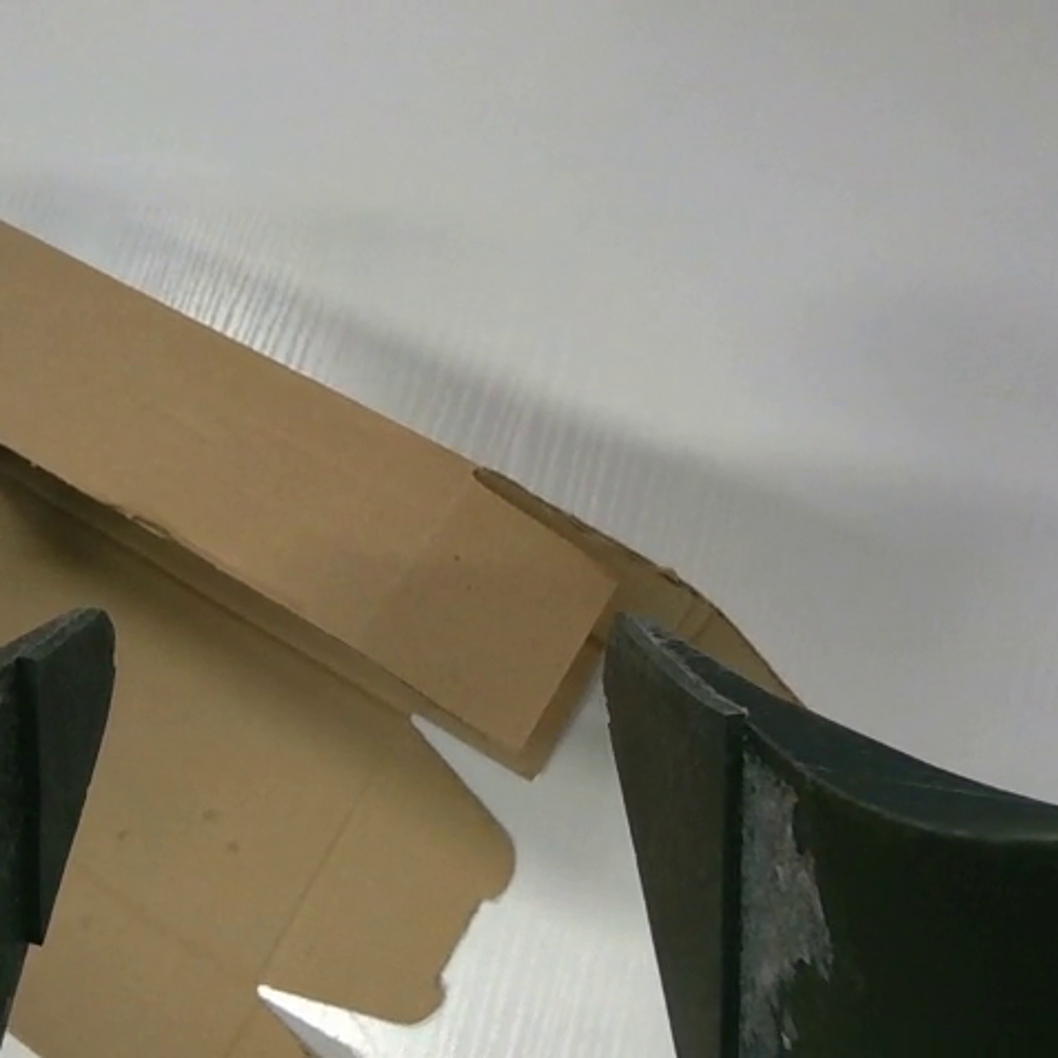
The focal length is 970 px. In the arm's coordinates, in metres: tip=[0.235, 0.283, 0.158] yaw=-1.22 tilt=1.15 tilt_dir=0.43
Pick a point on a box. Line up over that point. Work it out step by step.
Box: at (236, 471)
Where the gripper would land: (403, 674)
Offset right in the picture ≈ -0.038 m
Offset up in the picture ≈ 0.046 m
Picture right, in the arm's axes = (cos(yaw), sin(yaw)) = (cos(-1.22), sin(-1.22)) = (0.344, -0.939)
Picture up, in the arm's axes = (-sin(yaw), cos(yaw)) = (0.939, 0.344)
Move = offset right × picture right + offset up × picture up = -0.038 × (0.344, -0.939) + 0.046 × (0.939, 0.344) = (0.030, 0.052) m
Goal = tip + move = (0.235, 0.283) + (0.030, 0.052) = (0.265, 0.335) m
Length of the move = √(0.030² + 0.052²) = 0.060 m
Lined up to begin with (within 0.02 m)? 0.060 ≥ 0.02, so no
